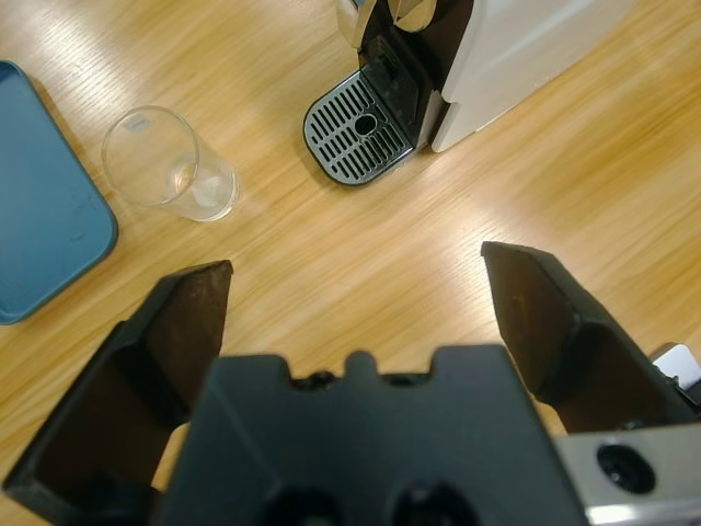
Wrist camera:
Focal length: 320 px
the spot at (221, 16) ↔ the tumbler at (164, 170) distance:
0.157m
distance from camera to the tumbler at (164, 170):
0.312m
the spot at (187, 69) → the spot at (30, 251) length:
0.238m
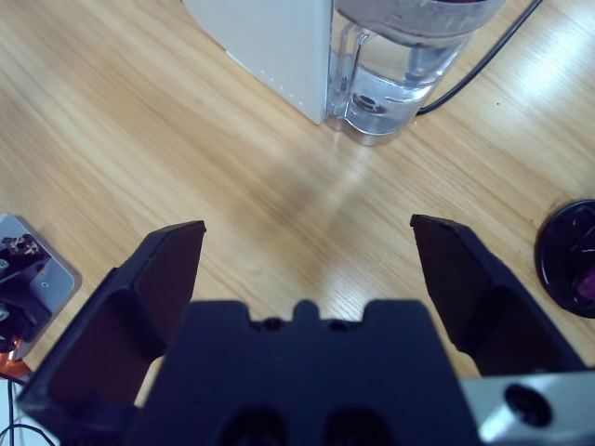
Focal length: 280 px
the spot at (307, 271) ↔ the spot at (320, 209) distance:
0.062m
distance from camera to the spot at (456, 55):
0.155m
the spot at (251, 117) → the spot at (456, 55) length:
0.186m
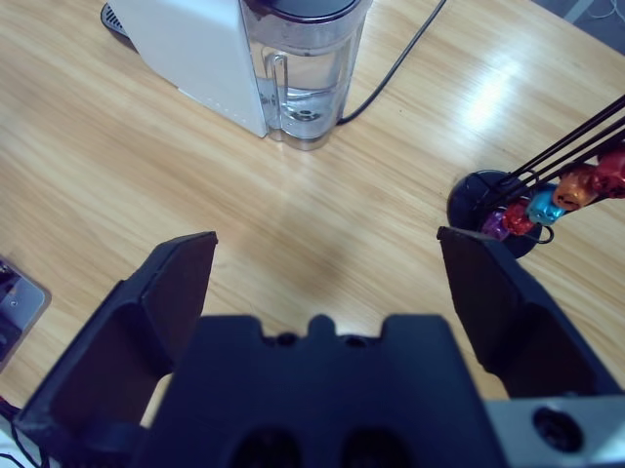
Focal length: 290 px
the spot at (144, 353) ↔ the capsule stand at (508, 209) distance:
0.317m
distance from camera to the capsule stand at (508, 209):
0.283m
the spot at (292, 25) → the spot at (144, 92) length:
0.259m
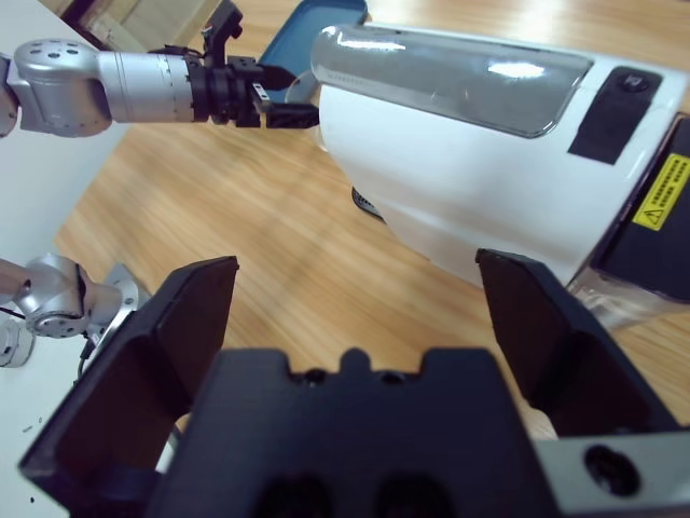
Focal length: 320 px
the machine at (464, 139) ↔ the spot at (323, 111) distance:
0.104m
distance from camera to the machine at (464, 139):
0.168m
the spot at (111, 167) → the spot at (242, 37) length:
0.409m
